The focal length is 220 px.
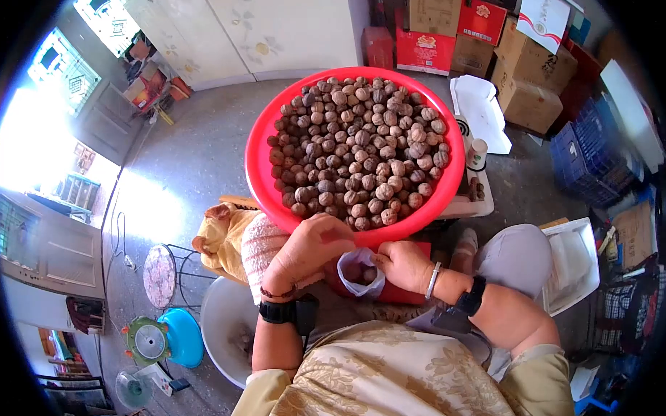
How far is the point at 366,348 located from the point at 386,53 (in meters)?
1.345

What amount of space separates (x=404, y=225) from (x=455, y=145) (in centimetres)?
24.3

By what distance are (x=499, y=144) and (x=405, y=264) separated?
1.023 m

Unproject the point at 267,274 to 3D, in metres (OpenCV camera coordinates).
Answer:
(-0.103, 0.104, 0.325)

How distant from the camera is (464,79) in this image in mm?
990

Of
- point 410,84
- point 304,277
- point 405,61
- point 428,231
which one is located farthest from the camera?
point 405,61

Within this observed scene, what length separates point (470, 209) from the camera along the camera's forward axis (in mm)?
563

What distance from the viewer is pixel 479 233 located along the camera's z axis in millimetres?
833

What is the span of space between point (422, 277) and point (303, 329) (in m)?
0.208

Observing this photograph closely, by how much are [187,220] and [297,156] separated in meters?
0.963

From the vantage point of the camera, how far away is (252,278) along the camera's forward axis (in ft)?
1.400

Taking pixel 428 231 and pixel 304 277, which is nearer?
pixel 304 277

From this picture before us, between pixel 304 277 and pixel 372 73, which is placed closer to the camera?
pixel 304 277

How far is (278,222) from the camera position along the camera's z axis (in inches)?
17.94

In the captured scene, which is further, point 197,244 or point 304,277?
point 197,244

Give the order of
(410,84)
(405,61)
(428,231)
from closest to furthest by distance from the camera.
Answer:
1. (410,84)
2. (428,231)
3. (405,61)

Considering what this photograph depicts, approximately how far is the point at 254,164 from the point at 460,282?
1.629 ft

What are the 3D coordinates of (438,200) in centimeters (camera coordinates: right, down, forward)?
(21.0, -1.7, 41.1)

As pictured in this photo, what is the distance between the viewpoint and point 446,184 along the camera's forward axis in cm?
42.2

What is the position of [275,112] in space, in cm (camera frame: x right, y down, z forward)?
(-16.0, -26.7, 57.0)

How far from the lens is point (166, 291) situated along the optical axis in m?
0.687

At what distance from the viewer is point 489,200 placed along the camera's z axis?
1.789 feet

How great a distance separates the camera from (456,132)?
0.455 m
